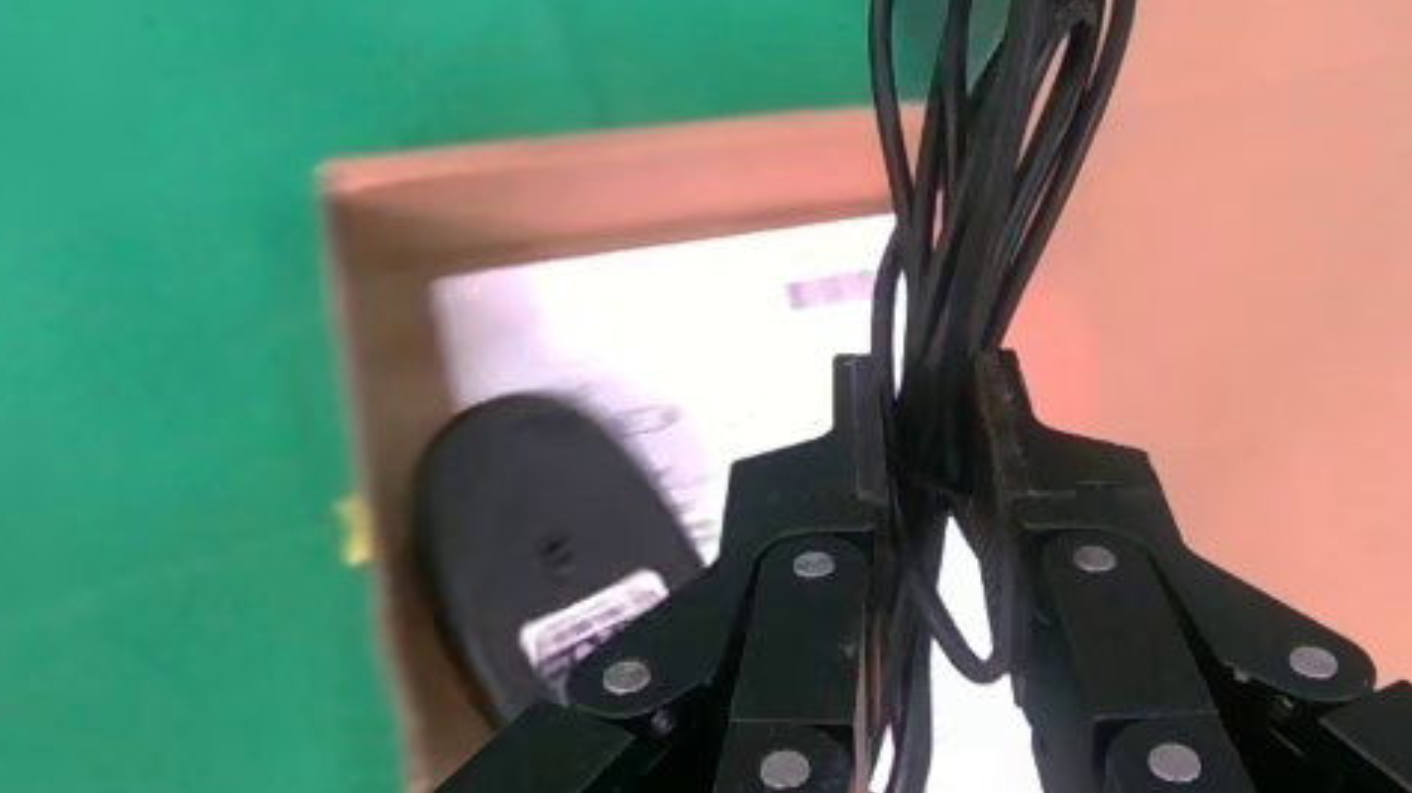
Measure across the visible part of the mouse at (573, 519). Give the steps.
Real size: about 5.9 cm
Endpoints: (432, 597), (652, 477)
Size in the image = sqrt((652 - 432)^2 + (597 - 477)^2) = 251 px
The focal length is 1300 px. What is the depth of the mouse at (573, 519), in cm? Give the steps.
Distance = focal length * real size / size in the image = 1300 * 5.9 / 251 = 30.6 cm
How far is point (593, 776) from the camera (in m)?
0.089
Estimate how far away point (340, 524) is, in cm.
31.8
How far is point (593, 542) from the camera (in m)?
0.307
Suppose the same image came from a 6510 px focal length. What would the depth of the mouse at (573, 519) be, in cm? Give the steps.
Distance = focal length * real size / size in the image = 6510 * 5.9 / 251 = 153.0 cm
